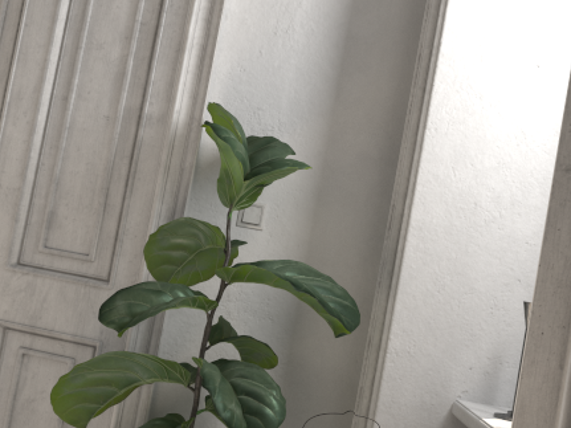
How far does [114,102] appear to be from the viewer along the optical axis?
364 cm

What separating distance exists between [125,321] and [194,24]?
1.01m

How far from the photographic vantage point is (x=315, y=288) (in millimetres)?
3091

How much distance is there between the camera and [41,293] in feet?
11.9

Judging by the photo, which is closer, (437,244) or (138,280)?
(437,244)

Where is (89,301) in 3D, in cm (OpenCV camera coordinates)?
(-58, 26, 357)

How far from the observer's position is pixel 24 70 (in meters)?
3.75

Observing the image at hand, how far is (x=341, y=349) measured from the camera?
3.50 m

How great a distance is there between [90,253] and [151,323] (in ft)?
0.99

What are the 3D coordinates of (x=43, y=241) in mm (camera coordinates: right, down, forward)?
(-736, 84, 3666)

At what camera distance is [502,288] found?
3142 millimetres

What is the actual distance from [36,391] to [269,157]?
1.08 m

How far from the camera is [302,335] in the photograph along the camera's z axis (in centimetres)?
350

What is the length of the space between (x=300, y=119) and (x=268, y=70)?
0.58 feet

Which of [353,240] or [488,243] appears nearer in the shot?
[488,243]

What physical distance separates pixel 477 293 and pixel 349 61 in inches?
33.3

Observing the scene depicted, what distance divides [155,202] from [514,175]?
41.8 inches

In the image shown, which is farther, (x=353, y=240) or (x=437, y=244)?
(x=353, y=240)

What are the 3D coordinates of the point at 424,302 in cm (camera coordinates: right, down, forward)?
(37, 24, 314)

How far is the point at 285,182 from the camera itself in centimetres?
352

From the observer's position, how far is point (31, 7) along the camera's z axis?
3.77 meters
